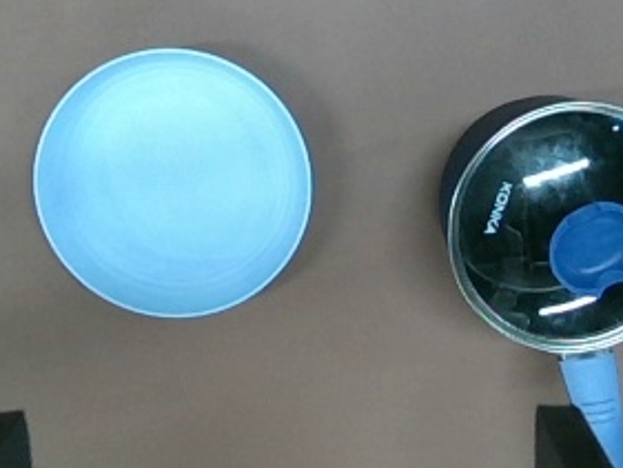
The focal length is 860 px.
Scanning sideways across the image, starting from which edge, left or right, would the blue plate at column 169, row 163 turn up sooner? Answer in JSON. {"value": "left"}
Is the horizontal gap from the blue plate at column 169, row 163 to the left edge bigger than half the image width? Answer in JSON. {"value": "no"}
